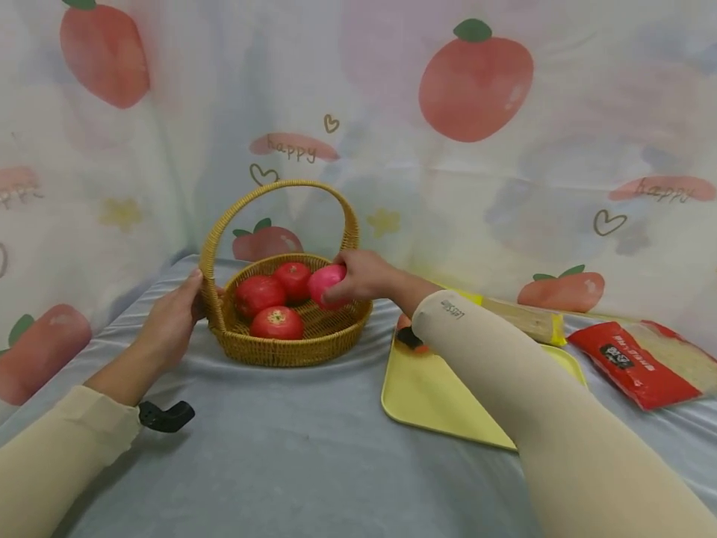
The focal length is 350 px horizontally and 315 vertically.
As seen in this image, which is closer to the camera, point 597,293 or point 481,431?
point 481,431

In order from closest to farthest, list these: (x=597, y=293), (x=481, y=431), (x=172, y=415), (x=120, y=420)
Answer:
(x=120, y=420) < (x=172, y=415) < (x=481, y=431) < (x=597, y=293)

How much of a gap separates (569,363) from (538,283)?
0.179 meters

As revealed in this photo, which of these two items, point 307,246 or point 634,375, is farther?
point 307,246

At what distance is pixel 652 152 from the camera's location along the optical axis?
51.8cm

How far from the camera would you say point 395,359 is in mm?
567

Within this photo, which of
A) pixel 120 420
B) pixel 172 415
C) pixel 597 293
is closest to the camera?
pixel 120 420

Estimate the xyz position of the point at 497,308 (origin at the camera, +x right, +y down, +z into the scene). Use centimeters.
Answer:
(26.0, 8.2, 65.8)

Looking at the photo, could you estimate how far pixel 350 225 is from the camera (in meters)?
0.568

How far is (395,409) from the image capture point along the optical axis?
489mm

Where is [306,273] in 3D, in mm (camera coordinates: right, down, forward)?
(-96, 8, 637)

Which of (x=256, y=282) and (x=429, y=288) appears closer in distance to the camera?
(x=429, y=288)

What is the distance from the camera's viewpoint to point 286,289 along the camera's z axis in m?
0.601

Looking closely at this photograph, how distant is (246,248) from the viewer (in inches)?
28.52

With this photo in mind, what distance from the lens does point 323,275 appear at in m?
0.534

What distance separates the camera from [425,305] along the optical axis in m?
0.398

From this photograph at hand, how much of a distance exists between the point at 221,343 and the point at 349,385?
0.199m

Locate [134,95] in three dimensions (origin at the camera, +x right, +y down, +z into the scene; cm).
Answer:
(-37.2, -32.0, 56.6)

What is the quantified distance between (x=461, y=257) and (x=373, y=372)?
30.3 centimetres

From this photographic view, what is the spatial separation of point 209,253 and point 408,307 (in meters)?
0.251

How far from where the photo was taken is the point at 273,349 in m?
0.497

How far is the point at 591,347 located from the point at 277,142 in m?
0.653

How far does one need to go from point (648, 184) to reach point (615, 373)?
1.087 feet
